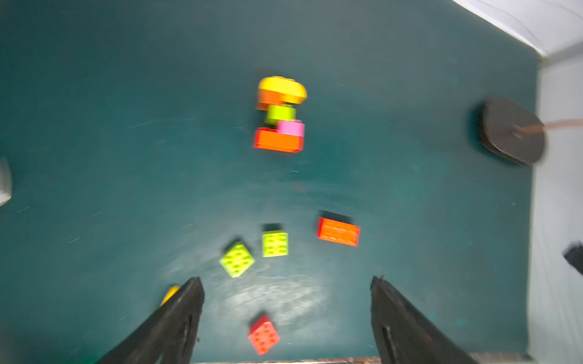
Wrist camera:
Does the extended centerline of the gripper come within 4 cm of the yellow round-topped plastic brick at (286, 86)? no
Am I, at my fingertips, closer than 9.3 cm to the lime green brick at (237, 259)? no
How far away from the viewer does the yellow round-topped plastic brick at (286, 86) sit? around 30 cm
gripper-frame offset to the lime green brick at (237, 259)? left: 7 cm; down: 14 cm; forward: 14 cm
